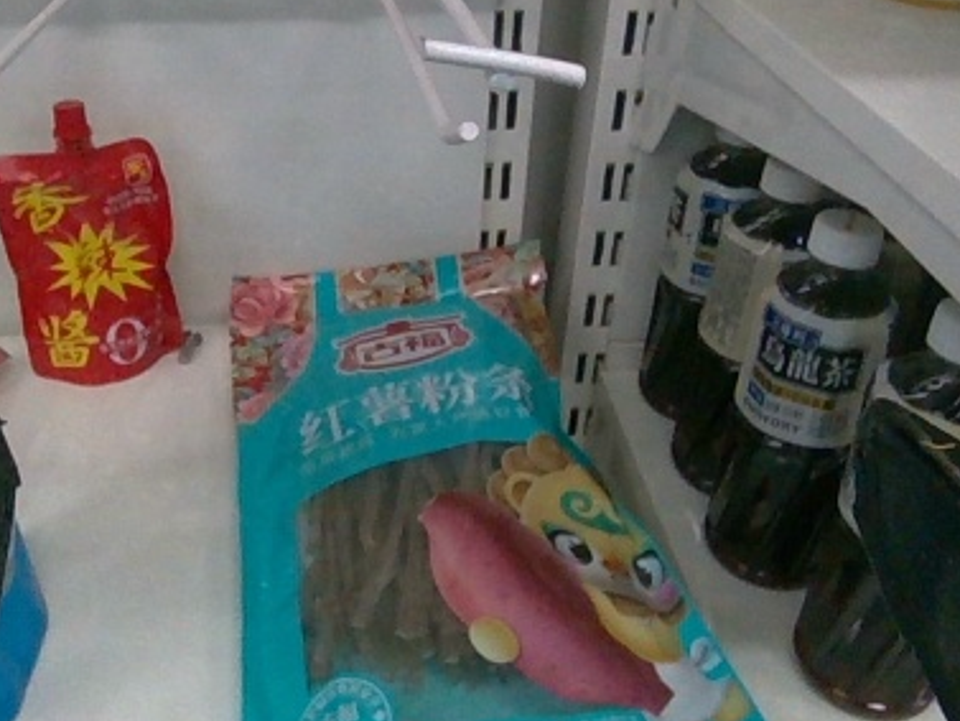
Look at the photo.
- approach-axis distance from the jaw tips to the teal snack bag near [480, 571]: 22.0 cm
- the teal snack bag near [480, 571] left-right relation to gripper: right
